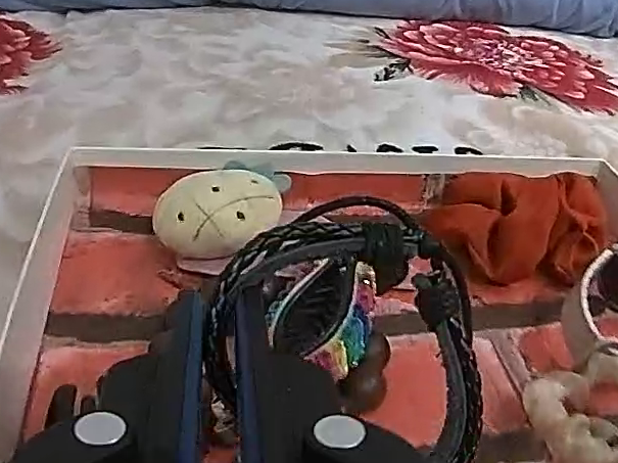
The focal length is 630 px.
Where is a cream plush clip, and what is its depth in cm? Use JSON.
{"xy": [219, 209], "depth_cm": 27.7}
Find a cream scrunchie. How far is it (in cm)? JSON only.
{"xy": [597, 423], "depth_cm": 17.9}
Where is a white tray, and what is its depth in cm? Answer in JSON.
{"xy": [14, 321], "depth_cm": 21.8}
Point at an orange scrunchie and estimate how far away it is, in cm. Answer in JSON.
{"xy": [525, 224], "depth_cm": 28.1}
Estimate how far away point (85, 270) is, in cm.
29.2
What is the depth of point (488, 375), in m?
0.239
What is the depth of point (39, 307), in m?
0.252
